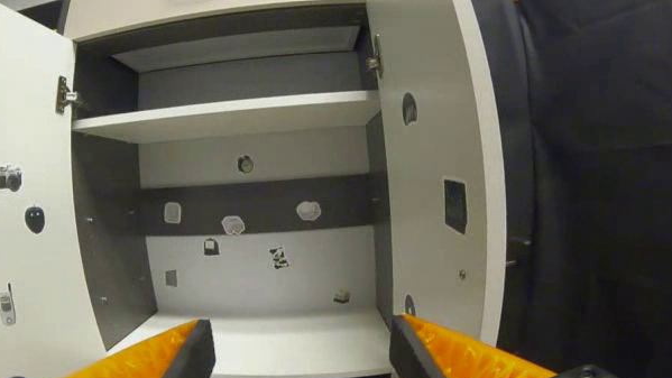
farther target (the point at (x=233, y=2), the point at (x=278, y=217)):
the point at (x=278, y=217)
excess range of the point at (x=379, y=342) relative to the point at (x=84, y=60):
6.3 inches
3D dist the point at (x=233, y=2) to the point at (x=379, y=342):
26.8 inches
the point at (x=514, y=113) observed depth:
35.4 inches
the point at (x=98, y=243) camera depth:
19.9 inches
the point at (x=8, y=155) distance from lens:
11.1 inches
